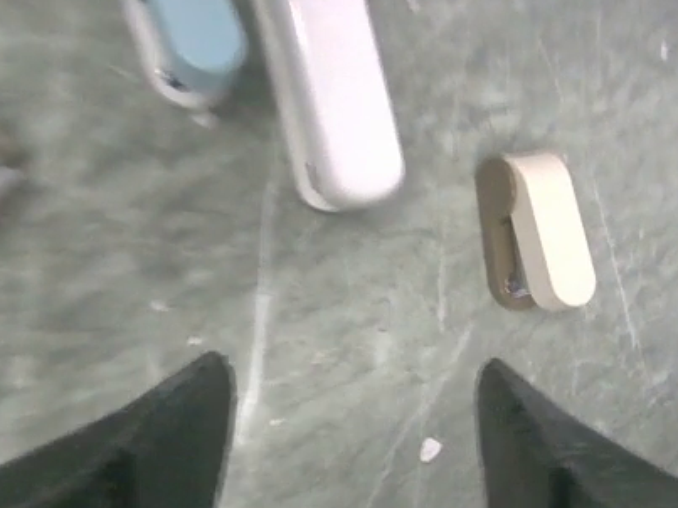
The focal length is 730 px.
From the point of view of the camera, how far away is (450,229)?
302 mm

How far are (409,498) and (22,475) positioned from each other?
0.768ft

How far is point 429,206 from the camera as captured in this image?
0.298 meters

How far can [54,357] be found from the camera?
0.812 feet

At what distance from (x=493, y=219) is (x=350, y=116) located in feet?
0.286

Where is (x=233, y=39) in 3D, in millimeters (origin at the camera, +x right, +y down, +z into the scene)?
(-32, -65, 226)

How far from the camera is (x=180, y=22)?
22.2cm

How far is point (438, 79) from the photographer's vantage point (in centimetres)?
29.8

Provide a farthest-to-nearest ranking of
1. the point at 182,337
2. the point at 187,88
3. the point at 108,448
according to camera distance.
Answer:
the point at 182,337, the point at 187,88, the point at 108,448

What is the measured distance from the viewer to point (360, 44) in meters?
0.242

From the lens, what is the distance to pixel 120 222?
255 mm

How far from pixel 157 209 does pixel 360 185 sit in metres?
0.073

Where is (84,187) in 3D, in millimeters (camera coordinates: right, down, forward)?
(-85, -22, 251)

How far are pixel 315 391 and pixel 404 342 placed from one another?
0.042 meters

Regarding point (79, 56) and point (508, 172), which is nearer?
point (79, 56)

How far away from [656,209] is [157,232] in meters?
0.233

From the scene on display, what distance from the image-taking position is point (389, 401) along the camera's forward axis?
293 mm

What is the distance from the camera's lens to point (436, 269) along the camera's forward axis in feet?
0.984

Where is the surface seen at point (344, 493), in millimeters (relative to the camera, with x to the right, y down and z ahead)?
(2, 96, 286)

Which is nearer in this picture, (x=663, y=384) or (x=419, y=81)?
(x=419, y=81)

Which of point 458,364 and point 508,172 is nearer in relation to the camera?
point 508,172

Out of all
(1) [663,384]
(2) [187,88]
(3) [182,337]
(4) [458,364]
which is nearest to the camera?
(2) [187,88]
